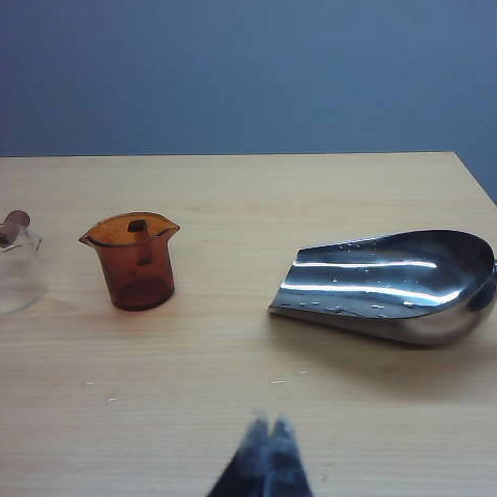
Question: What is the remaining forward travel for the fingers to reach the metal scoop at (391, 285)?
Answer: Something like 9.5 inches.

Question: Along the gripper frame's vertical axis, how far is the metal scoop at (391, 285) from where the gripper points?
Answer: Go 5.5 inches down.

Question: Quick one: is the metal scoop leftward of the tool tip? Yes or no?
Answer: no

